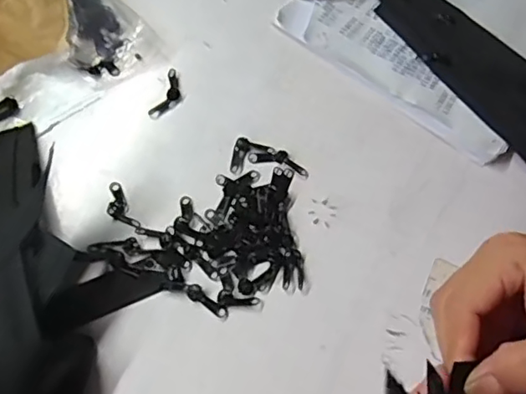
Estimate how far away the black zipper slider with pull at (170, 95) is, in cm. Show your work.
Endpoints: (175, 70), (152, 118)
Actual span ~ 4.1 cm
Apparent span = sqrt((175 - 152)**2 + (118 - 70)**2) = 53 px
Focal length ~ 560 px
Depth = focal length * actual span / apparent span = 560 * 4.1 / 53 = 43.3 cm
